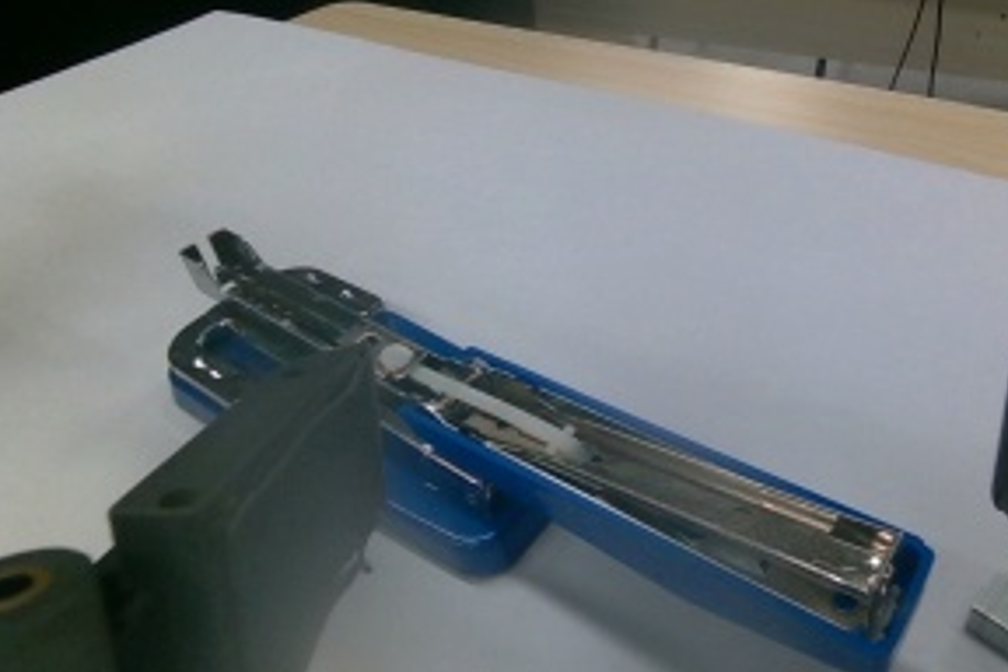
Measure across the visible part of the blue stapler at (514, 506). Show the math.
Physical size ≈ 4.6 cm
Opposite edges: (485, 573), (566, 391)
Size in the image = sqrt((566 - 485)^2 + (573 - 391)^2) = 199 px
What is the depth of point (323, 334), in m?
0.199
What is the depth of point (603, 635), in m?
0.161
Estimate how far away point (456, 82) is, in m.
0.395
